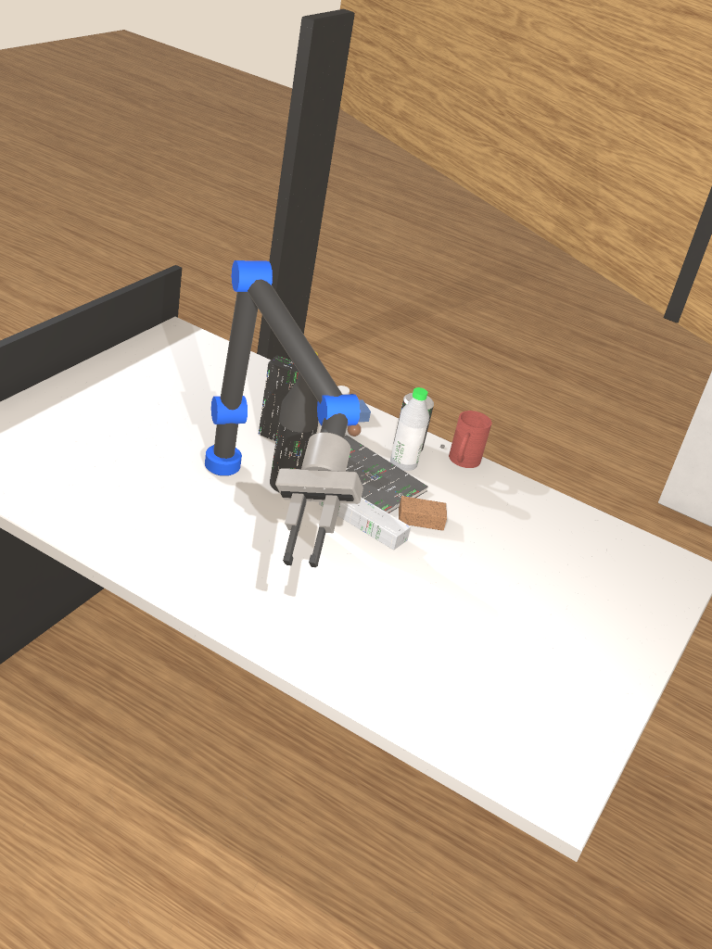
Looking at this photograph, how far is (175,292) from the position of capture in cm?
263.1

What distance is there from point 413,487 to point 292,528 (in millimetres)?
515

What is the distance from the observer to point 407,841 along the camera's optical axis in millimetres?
2429

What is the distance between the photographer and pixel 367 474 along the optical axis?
2.230 meters

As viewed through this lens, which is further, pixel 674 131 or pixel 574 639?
pixel 674 131

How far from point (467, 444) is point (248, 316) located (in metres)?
0.604

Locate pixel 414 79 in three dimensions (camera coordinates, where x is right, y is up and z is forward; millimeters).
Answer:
(342, 2299, 6278)

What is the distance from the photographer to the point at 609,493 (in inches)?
147.74

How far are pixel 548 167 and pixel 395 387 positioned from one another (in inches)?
81.76

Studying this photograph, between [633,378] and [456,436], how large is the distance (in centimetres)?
240.9

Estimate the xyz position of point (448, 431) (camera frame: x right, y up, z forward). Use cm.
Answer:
(33.4, 15.6, 390.9)

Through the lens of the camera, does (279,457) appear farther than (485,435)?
No

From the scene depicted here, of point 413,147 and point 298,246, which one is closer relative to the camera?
point 298,246

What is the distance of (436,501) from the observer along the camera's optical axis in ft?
7.067

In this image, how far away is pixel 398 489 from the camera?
220.2 cm

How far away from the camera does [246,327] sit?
77.02 inches

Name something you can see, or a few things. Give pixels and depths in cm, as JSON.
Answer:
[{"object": "mug", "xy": [470, 439], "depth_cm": 229.4}]

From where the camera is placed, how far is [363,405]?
242.3 centimetres
